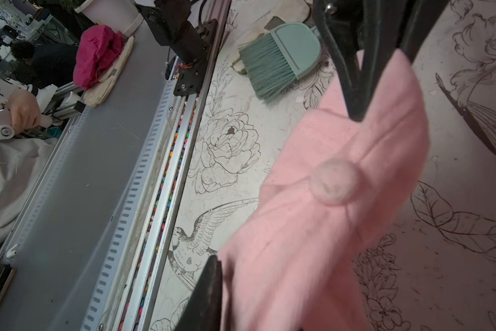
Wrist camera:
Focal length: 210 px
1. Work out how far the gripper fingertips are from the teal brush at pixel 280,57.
30.6 centimetres
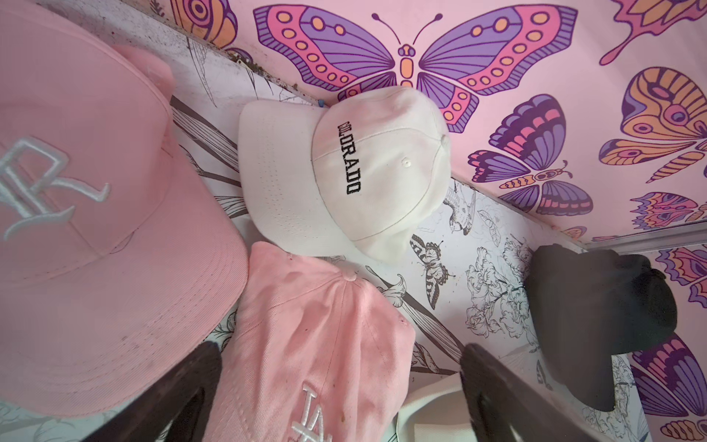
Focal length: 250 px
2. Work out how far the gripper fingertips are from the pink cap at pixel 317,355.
11.4 centimetres
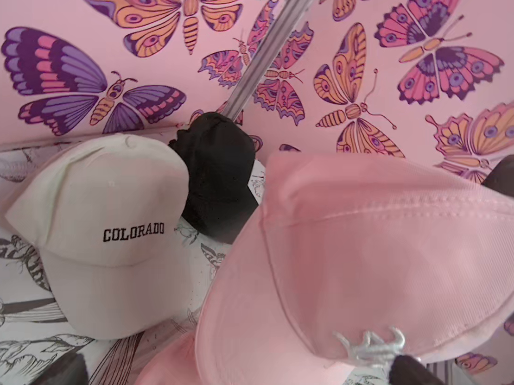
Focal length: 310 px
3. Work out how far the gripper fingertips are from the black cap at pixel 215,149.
42.2 centimetres
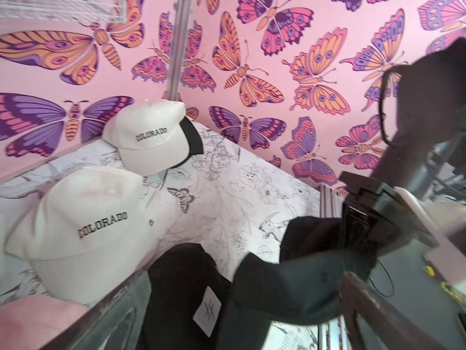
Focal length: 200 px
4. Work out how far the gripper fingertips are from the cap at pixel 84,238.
39.0 centimetres
